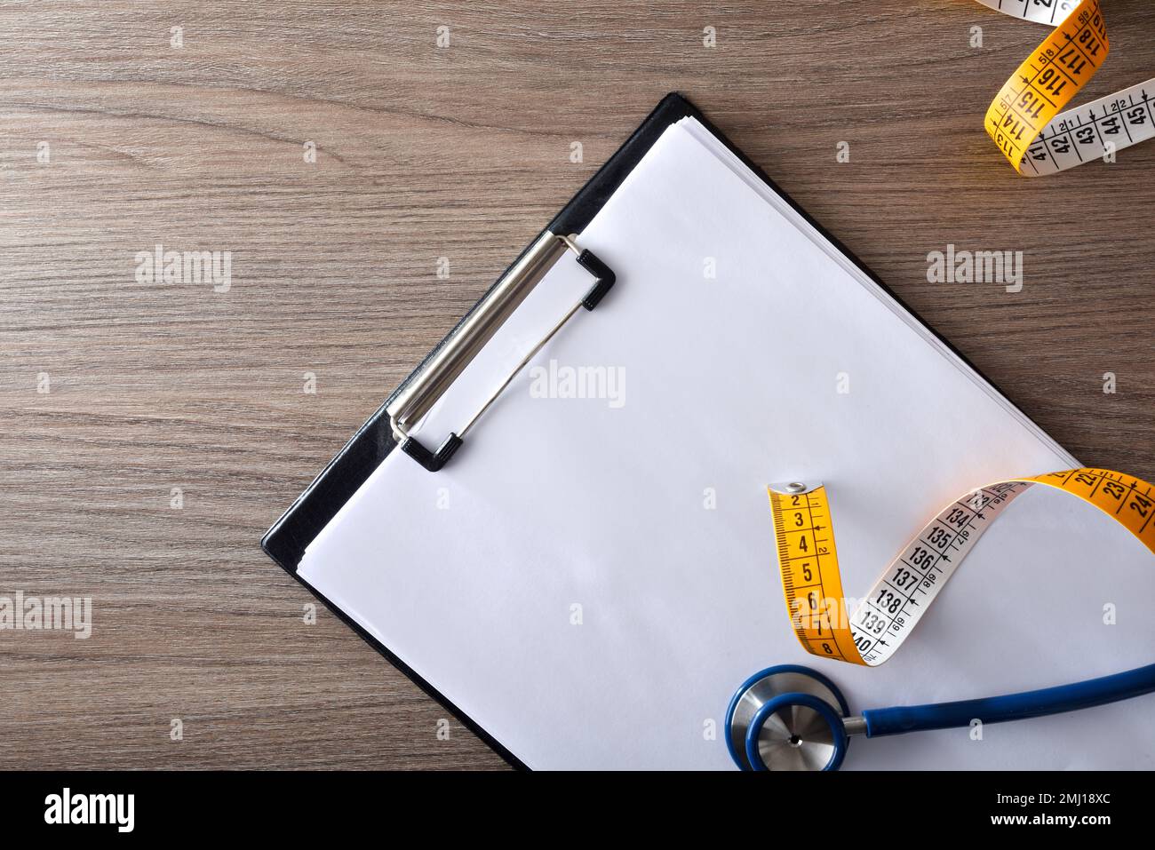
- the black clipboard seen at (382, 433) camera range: 14.5 in
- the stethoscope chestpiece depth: 14.3 in
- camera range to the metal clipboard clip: 14.1 in
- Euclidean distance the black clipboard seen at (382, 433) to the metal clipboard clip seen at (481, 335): 2.0 in
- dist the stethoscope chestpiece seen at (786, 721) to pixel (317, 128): 10.7 in
